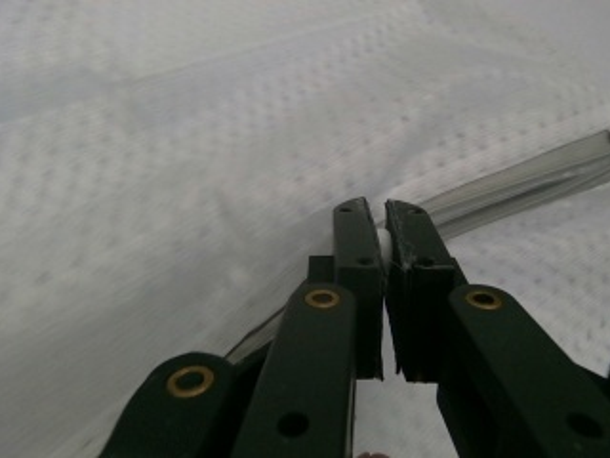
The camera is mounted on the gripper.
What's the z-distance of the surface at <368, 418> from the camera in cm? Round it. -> Around 11 centimetres
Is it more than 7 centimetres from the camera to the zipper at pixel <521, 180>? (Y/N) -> Y
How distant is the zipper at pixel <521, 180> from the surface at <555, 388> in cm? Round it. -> Around 13 centimetres
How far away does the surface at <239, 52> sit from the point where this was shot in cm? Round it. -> Around 17 centimetres
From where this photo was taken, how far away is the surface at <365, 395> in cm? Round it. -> Around 11 centimetres
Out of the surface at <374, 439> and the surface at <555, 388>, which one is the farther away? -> The surface at <374, 439>
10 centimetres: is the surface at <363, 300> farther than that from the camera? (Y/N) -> N
